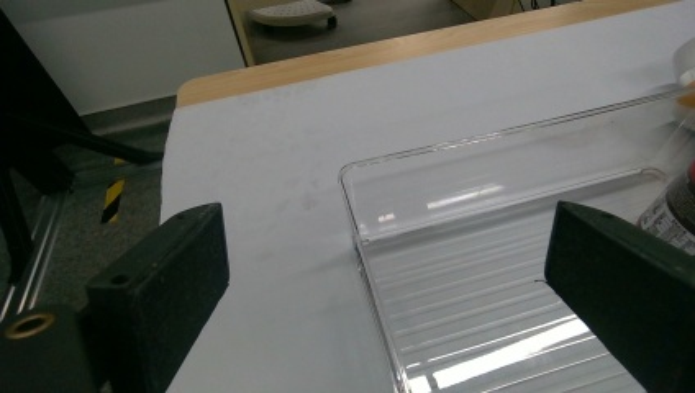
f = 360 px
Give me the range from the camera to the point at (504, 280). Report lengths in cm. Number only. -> 23.2
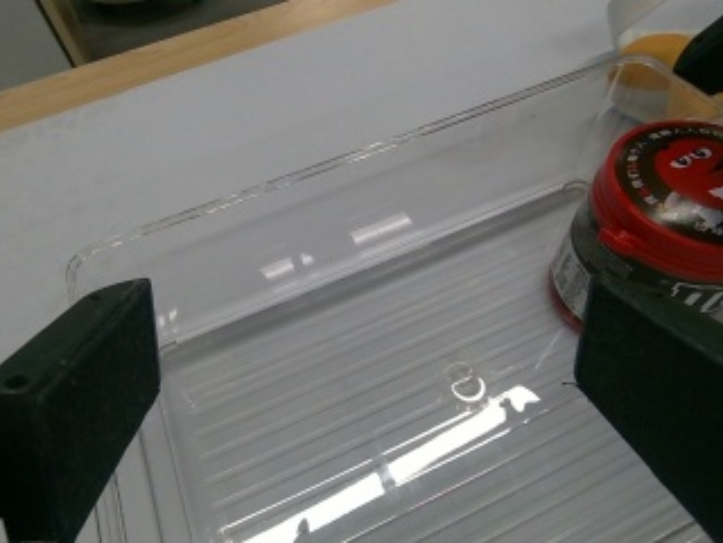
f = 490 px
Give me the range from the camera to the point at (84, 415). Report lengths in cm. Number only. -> 6.7
